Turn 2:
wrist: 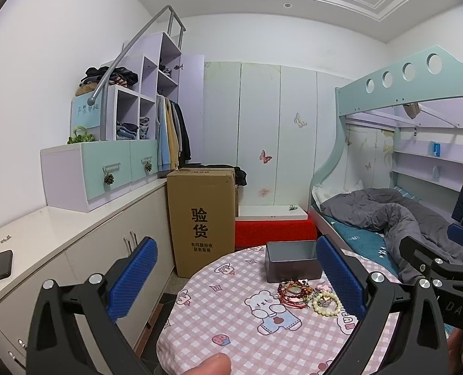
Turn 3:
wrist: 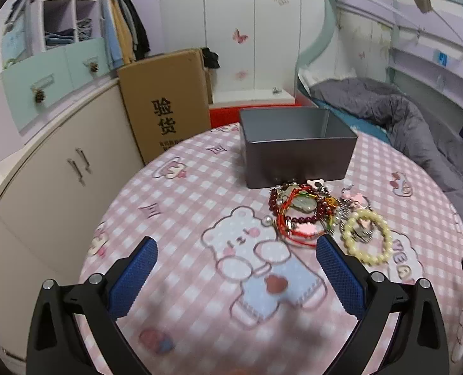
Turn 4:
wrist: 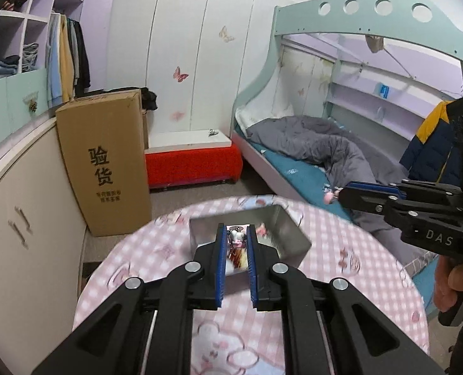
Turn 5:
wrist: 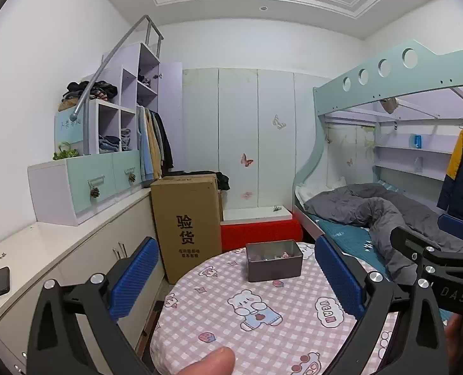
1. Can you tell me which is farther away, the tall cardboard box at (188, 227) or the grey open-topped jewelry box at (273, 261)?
The tall cardboard box.
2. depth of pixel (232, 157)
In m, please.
1.926 m.
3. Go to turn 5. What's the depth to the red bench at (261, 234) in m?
1.711 m.
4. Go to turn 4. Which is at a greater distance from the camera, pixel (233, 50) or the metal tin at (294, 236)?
Pixel (233, 50).
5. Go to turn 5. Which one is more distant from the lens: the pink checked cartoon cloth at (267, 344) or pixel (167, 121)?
Pixel (167, 121).
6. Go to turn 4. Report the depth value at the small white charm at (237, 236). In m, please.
0.127 m.
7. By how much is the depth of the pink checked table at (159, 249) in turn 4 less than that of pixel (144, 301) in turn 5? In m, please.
0.696 m.
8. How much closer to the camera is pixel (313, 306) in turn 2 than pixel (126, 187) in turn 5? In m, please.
0.785 m.
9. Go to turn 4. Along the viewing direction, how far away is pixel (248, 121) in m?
1.563 m.
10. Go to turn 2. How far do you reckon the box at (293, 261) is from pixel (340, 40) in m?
2.457 m.
